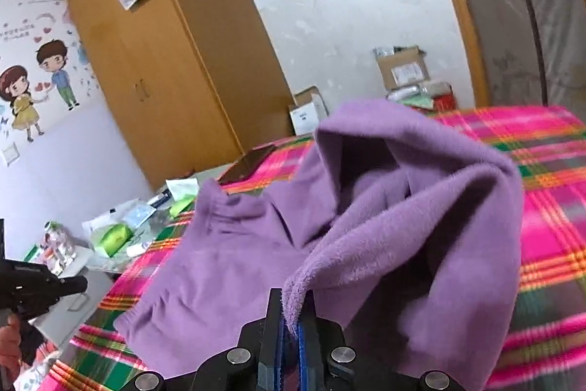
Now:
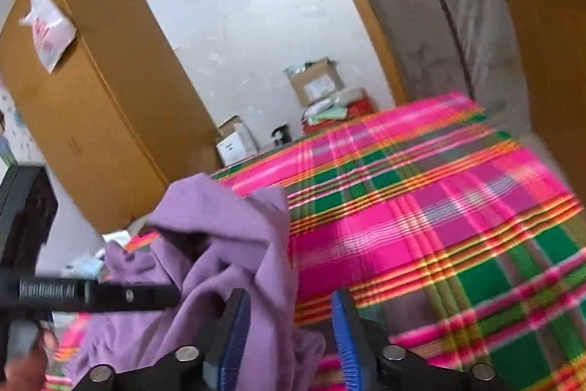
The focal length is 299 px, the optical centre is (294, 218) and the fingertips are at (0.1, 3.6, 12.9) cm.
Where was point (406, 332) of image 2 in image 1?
[570, 317]
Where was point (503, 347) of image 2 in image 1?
out of view
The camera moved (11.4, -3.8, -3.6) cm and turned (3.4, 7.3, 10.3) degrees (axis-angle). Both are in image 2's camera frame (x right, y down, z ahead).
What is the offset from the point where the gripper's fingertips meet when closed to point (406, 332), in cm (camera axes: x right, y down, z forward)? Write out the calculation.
Match in image 1: (570, 317)
Lens distortion: too large to triangulate
Estimated depth ≈ 19.9 cm
Right of the camera ≈ 8.3 cm
Down from the camera ≈ 8.5 cm
Offset = (right, down, depth) - fingertips = (8.3, 8.5, 19.9) - (0.1, 3.6, 12.9) = (8.2, 4.9, 7.0) cm
Is that point where the fingertips would close? no
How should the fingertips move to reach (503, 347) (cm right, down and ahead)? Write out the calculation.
Match in image 1: out of view, so can't triangulate
Estimated depth ≈ 14.9 cm
Right of the camera ≈ 13.9 cm
Down from the camera ≈ 8.6 cm
Offset = (right, down, depth) - fingertips = (13.9, 8.6, 14.9) - (0.1, 3.6, 12.9) = (13.8, 5.0, 2.0) cm
Is that point where the fingertips would close? no
